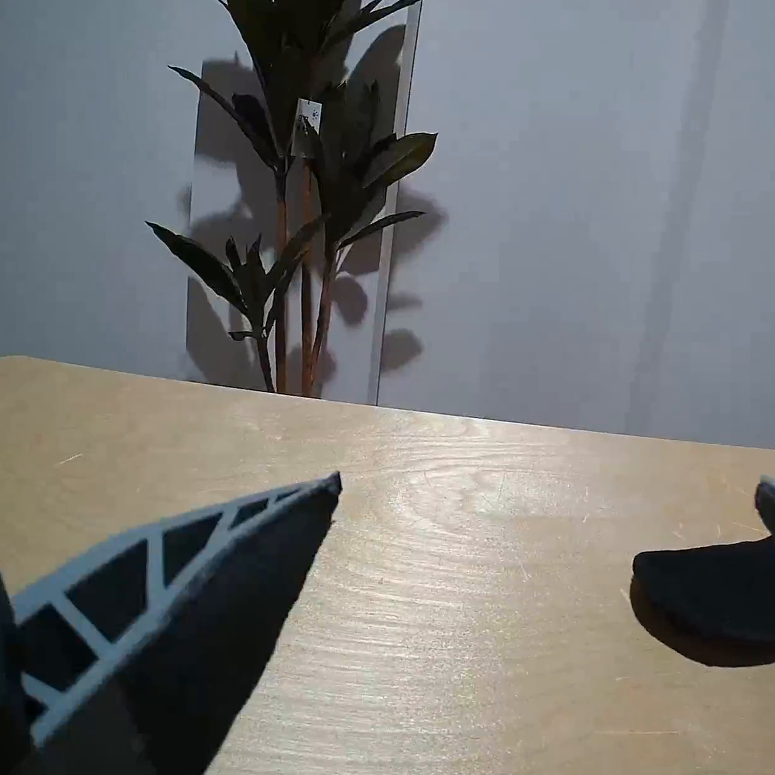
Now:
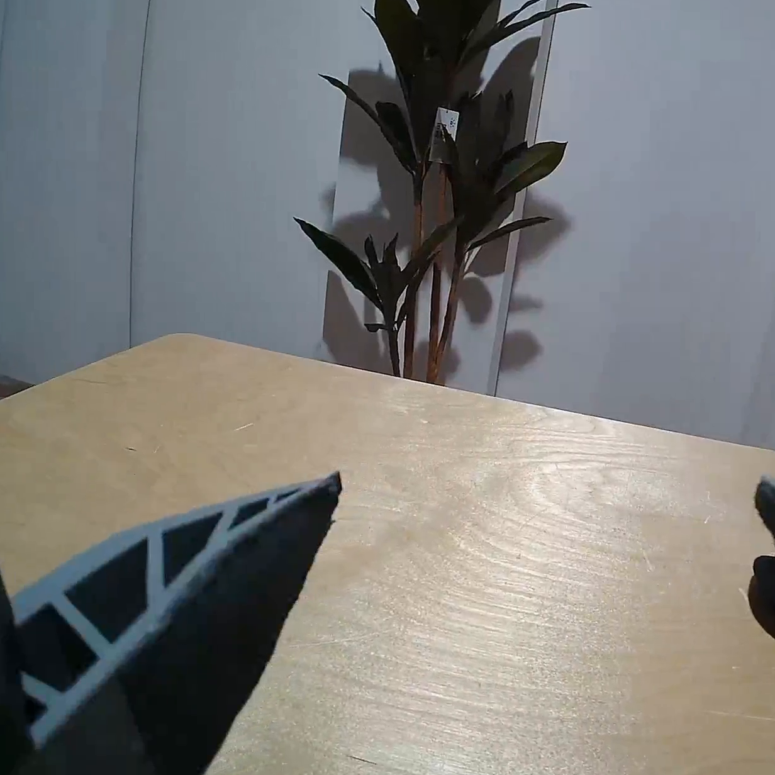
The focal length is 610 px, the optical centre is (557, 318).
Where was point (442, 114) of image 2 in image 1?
[304, 106]
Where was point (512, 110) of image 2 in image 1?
[378, 101]
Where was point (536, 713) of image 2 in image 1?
[401, 760]
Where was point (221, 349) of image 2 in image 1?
[49, 371]
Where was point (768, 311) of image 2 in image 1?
[647, 296]
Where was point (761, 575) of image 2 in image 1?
[643, 573]
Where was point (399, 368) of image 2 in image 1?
[271, 378]
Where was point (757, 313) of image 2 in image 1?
[636, 299]
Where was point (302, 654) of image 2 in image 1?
hidden
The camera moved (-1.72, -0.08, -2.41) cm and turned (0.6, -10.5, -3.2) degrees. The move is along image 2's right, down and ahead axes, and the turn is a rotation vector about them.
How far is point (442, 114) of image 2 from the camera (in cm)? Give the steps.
Same point in image 1: (304, 106)
Lens distortion: too large to triangulate
Depth by eye ≈ 142.6 cm
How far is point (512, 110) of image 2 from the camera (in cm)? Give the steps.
Same point in image 1: (378, 101)
Lens distortion: small
Corrected for the turn = (378, 101) rotated by (-0.6, 10.5, 3.2) degrees = (506, 109)
Parallax in x = 506 - 512 = -6 px, too small to triangulate
Depth by eye ≈ 152.6 cm
